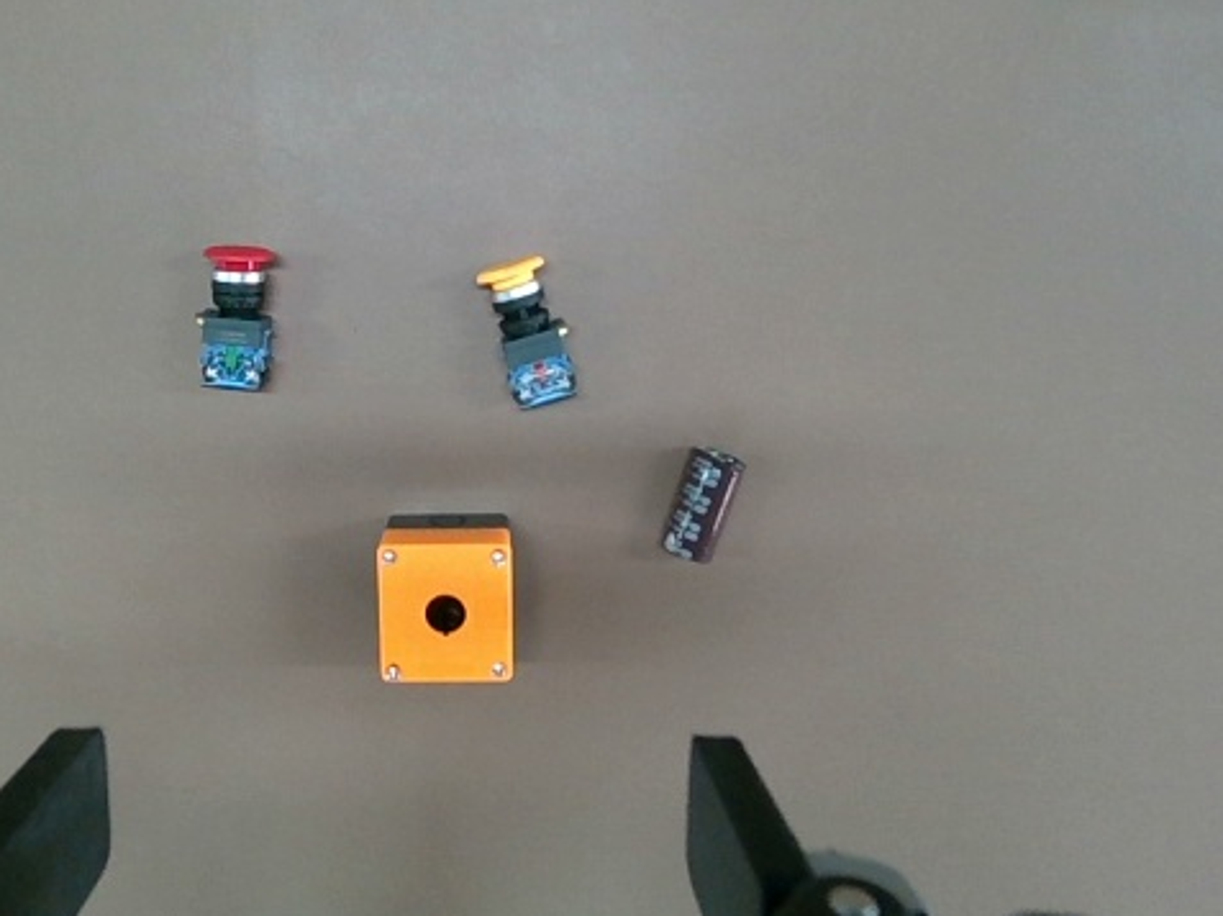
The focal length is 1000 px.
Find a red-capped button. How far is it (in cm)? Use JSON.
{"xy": [229, 255], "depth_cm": 54.2}
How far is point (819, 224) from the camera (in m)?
0.56
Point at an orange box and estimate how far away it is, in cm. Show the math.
Position in the image: (442, 563)
Edges: (442, 515), (446, 680)
Size in pixels = √((446 − 442)² + (680 − 515)²) = 165 px
Physical size ≈ 9.0 cm
Distance = focal length × physical size / size in pixels = 1000 × 9.0 / 165 = 54.5 cm
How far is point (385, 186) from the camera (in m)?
0.56
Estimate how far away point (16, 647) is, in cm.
60.5
